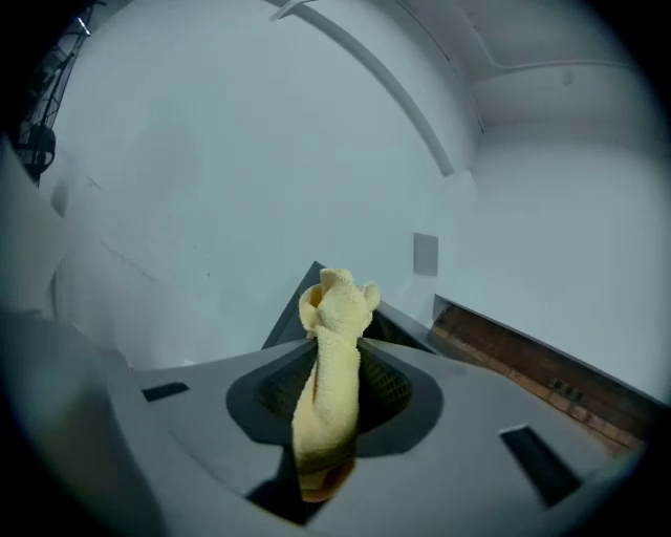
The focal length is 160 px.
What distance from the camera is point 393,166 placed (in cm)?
65.7

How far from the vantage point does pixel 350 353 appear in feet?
0.308

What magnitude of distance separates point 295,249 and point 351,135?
0.508 meters

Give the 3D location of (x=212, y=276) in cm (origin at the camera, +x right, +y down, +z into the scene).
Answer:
(-40.0, 4.0, 43.2)

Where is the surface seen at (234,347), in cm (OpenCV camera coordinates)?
(-39.1, 32.0, 50.2)

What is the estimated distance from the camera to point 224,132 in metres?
0.346

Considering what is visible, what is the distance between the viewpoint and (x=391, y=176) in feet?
2.182

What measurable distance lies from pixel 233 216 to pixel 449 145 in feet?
3.990

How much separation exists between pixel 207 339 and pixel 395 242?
91.2 centimetres

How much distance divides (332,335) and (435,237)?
809 millimetres

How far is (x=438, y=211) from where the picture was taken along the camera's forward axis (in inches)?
31.22

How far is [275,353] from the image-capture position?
0.078m

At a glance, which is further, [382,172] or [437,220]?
[437,220]

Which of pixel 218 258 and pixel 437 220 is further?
pixel 437 220

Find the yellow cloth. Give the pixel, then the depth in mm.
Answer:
(333,315), 103 mm

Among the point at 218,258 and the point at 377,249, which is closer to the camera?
the point at 218,258

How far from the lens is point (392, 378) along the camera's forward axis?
2.62 inches

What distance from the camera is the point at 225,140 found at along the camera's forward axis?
0.356 m
